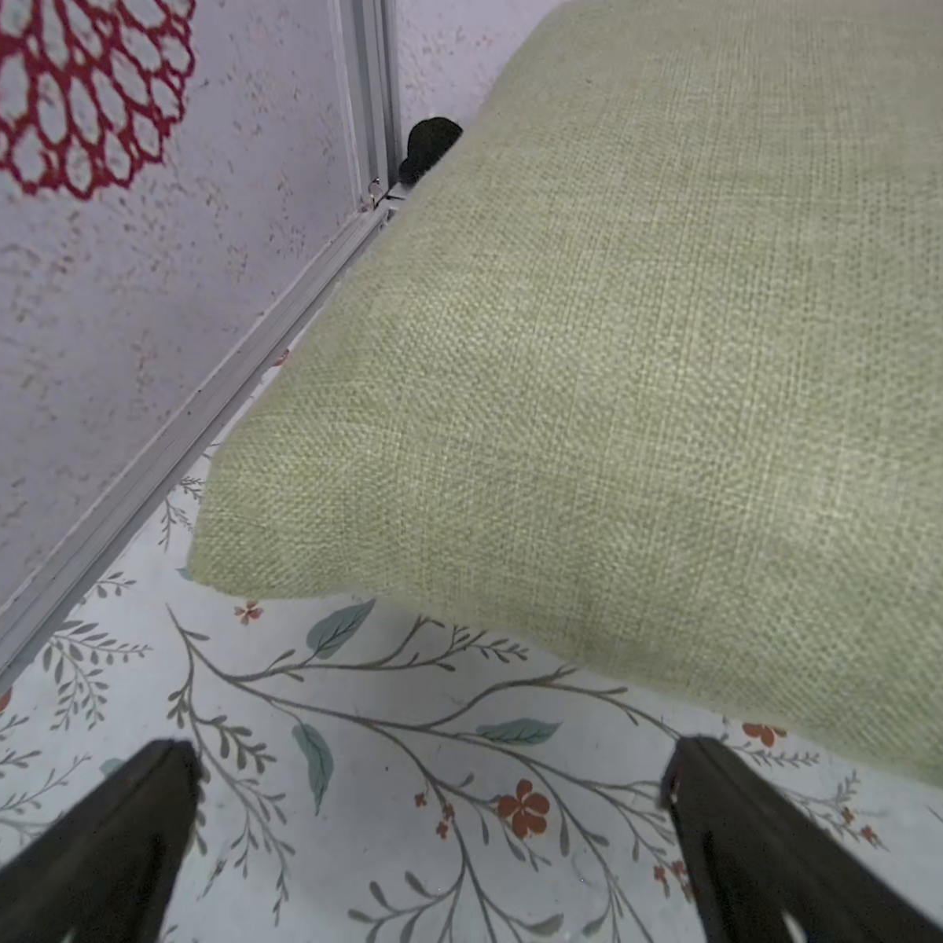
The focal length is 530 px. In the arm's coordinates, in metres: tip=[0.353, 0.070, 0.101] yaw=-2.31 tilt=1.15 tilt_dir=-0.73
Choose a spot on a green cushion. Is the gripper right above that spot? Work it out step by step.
Green cushion: at (748, 366)
Going straight down, the gripper lands at: (453, 832)
Error right in the picture ≈ 0.063 m
Error up in the picture ≈ 0.062 m
Picture right, in the arm's axes = (cos(yaw), sin(yaw)) = (cos(-2.31), sin(-2.31)) = (-0.674, -0.739)
Picture up, in the arm's axes = (-sin(yaw), cos(yaw)) = (0.739, -0.674)
Move = error right × picture right + error up × picture up = 0.063 × (-0.674, -0.739) + 0.062 × (0.739, -0.674) = (0.003, -0.088) m
New position = tip + move = (0.353, 0.070) + (0.003, -0.088) = (0.356, -0.018) m
Distance to move = √(0.003² + (-0.088)²) = 0.088 m
Lined up (within 0.02 m)? 0.088 ≥ 0.02, so no
